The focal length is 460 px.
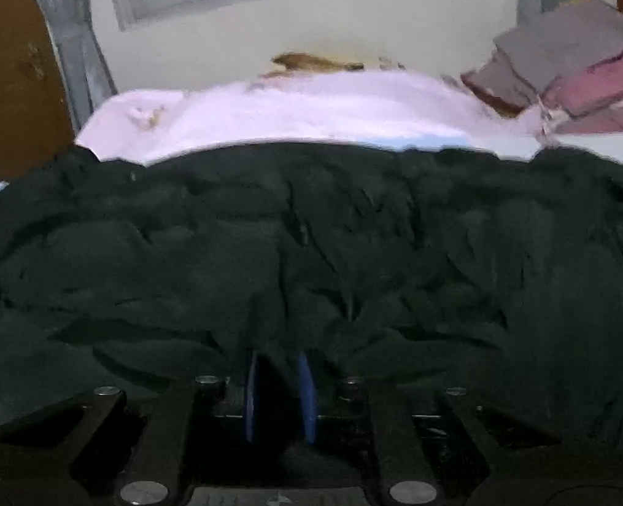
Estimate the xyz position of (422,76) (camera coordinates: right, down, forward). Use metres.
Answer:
(0.191, -0.297, 0.717)

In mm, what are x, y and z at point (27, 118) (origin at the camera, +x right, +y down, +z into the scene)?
(-1280, -612, 1713)

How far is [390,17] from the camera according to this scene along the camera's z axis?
1510 mm

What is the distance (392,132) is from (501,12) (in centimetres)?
132.4

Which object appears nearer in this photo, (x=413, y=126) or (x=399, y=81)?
(x=413, y=126)

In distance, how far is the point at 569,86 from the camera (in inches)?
38.80

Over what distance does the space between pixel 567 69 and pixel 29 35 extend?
1989mm

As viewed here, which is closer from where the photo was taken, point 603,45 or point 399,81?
point 399,81

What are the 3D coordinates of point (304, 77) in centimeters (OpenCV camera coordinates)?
(-0.9, -30.4, 75.1)

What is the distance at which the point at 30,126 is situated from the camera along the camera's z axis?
173.7 centimetres

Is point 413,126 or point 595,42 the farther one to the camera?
point 595,42

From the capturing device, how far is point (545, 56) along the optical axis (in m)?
1.126

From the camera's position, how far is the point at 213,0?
5.012ft

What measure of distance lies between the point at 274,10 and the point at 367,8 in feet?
1.131

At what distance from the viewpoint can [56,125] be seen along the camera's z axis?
1.742m

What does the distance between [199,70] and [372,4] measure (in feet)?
2.355

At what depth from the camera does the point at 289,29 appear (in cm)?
156.3

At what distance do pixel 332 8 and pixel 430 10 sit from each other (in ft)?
1.195

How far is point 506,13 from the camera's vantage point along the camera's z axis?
56.98 inches

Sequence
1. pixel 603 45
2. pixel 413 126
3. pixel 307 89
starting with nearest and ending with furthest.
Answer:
pixel 413 126 < pixel 307 89 < pixel 603 45

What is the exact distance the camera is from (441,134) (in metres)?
0.549

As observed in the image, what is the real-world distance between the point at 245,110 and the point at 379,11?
3.728 ft

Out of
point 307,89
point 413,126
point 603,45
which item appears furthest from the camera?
point 603,45
